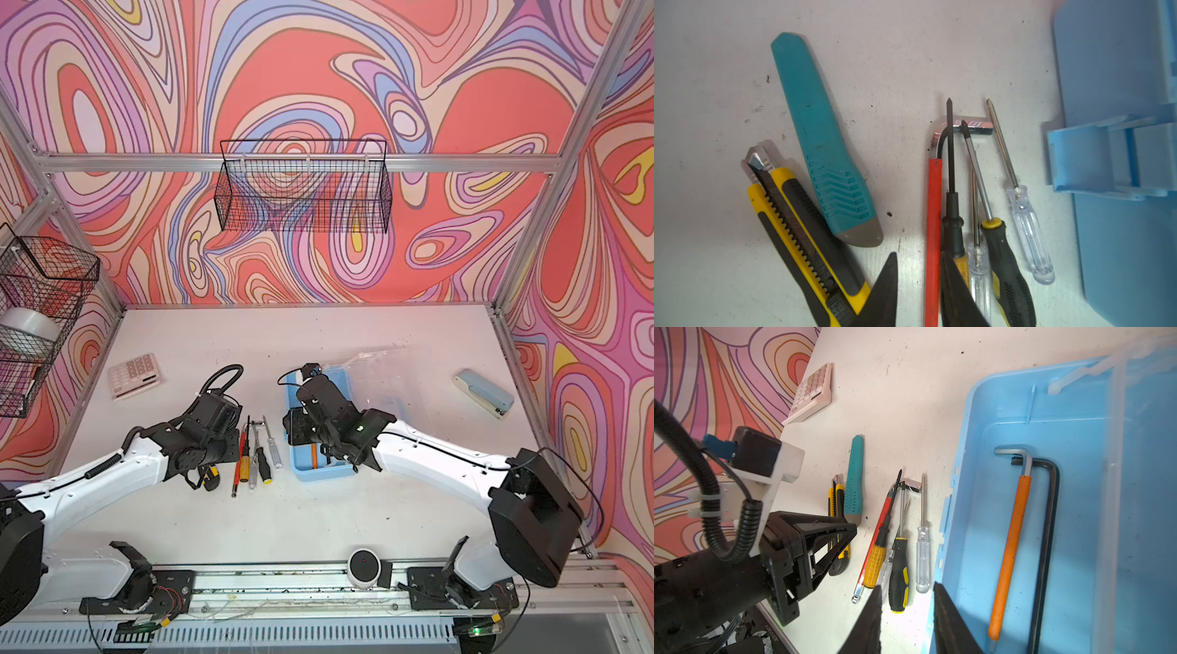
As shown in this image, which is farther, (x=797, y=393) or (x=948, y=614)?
(x=797, y=393)

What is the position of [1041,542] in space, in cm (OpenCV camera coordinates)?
(13.9, 5.0, 18.7)

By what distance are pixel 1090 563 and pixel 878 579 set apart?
0.231m

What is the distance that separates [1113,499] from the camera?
0.331 feet

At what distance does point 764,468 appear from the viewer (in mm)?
146

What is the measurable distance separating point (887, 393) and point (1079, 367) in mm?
273

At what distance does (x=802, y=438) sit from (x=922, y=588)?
16.36 inches

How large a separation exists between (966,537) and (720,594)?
0.226m

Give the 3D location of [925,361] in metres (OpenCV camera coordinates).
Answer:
(0.035, -0.209, 0.316)

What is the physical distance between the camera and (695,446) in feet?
0.362

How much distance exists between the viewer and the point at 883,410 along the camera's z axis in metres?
0.338

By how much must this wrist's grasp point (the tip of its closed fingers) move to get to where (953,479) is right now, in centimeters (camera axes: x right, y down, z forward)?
(4.6, -6.0, 8.0)

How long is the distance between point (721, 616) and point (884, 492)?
0.680 ft

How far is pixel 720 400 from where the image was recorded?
437 millimetres

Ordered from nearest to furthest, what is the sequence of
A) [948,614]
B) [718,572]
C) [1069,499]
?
[948,614], [718,572], [1069,499]

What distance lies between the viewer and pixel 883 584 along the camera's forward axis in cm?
25.2

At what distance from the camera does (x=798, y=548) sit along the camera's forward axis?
0.156 m

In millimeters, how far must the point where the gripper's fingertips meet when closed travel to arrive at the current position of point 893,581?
148

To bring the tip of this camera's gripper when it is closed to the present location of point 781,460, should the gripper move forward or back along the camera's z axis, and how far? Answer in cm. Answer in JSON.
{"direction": "forward", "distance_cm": 6.1}

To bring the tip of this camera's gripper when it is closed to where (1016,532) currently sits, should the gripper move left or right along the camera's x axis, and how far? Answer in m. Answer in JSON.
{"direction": "right", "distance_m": 0.115}

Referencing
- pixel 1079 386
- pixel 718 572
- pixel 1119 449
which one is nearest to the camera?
pixel 1119 449

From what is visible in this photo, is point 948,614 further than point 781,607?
No

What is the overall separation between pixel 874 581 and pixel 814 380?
44.8 cm

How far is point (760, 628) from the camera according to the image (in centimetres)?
34.3

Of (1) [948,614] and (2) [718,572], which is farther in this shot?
(2) [718,572]

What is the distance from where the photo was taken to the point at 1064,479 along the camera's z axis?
188mm

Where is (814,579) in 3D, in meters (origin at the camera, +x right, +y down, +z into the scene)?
(-0.093, 0.086, 0.188)
